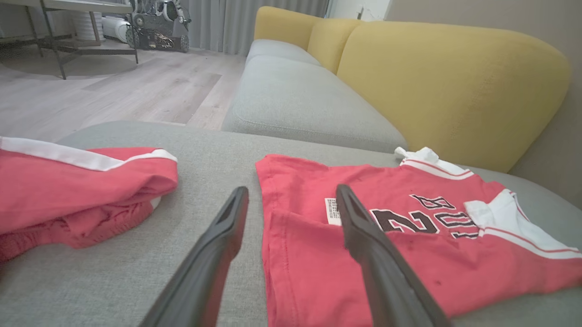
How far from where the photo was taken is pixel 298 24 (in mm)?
2397

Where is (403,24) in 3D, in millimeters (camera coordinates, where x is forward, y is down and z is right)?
(941, -648, 488)

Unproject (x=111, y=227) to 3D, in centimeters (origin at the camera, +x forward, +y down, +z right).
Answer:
(18.6, 4.6, -15.4)

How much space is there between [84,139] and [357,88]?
113.6cm

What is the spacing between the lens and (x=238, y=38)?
316.6cm

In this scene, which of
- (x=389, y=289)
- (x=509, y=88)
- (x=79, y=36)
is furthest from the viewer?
(x=79, y=36)

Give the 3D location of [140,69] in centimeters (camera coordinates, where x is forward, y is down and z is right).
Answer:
(183.2, -88.1, -127.3)

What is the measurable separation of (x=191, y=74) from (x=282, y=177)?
2.122 meters

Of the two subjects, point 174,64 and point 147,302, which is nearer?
point 147,302

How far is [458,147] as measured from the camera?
2.019 feet

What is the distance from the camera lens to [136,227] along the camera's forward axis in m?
0.208

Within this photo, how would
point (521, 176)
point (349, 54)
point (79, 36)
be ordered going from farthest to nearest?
point (79, 36) > point (349, 54) > point (521, 176)

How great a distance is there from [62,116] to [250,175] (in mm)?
1308

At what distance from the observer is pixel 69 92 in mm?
1235

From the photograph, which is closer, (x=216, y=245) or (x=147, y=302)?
(x=216, y=245)

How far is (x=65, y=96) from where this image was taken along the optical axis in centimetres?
118.9

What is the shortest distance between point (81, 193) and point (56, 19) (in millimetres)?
3238

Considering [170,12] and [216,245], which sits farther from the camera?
[170,12]

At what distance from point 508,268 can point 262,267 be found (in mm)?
248

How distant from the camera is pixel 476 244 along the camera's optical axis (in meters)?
0.256

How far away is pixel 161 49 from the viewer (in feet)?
8.521

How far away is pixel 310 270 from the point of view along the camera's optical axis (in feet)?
0.642

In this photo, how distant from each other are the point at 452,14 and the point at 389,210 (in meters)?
1.246
